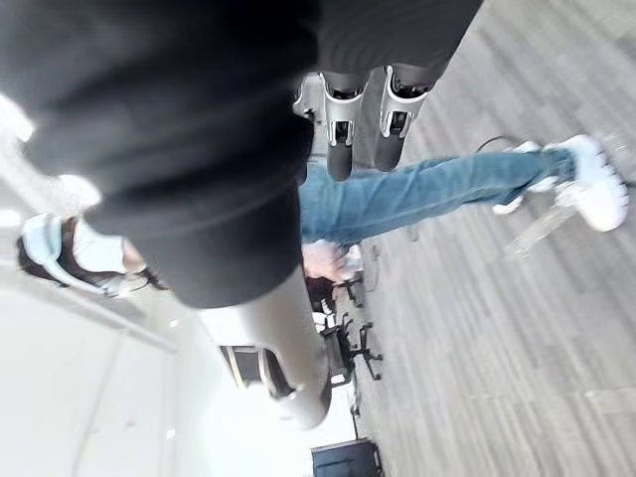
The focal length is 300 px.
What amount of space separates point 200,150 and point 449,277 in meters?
1.492

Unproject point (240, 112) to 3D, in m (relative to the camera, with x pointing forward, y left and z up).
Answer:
(0.063, 0.014, 0.029)

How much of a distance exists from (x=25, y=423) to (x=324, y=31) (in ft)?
9.785

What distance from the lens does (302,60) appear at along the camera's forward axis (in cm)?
6.3

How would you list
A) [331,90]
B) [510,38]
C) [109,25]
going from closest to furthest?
[109,25]
[331,90]
[510,38]

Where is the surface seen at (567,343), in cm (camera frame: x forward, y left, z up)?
(84.4, -73.5, -26.3)

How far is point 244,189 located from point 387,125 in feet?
0.260

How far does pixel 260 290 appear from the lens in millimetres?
118

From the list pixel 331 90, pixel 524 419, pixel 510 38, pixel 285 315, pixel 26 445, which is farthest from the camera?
pixel 26 445

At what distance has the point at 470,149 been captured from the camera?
1.110 m

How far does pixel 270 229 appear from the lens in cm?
10.4

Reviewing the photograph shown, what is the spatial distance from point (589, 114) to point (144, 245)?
0.983m

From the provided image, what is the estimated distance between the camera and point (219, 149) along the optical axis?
6.7 cm

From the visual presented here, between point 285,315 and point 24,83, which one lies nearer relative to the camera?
point 24,83

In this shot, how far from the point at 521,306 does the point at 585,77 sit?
670 mm

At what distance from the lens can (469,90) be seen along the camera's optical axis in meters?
1.070

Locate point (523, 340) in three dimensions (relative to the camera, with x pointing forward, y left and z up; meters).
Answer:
(1.007, -0.722, -0.302)

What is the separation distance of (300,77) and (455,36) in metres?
0.038

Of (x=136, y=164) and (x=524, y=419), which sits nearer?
(x=136, y=164)

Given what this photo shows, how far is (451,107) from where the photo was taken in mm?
1179

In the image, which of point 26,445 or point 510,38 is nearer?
point 510,38

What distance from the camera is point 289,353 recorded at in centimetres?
15.0

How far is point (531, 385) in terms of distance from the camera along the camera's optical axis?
1004mm
